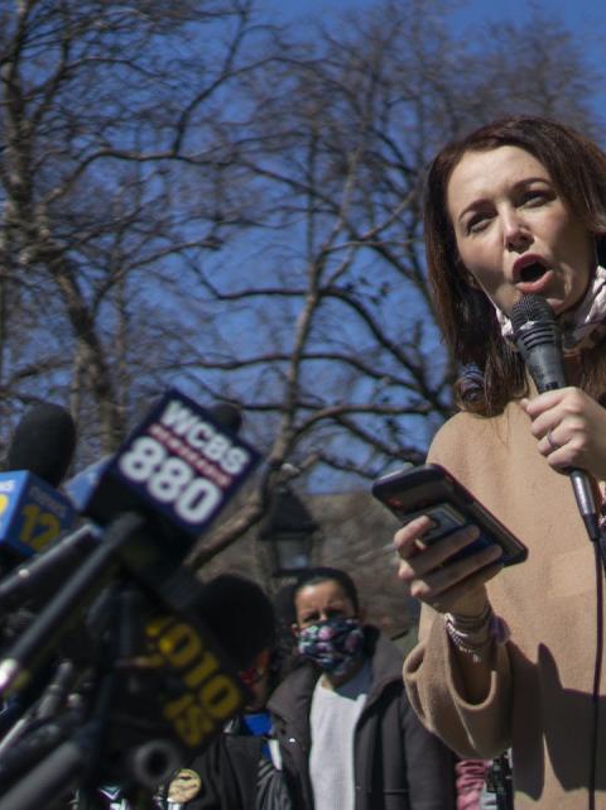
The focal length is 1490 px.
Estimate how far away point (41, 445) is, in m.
2.22
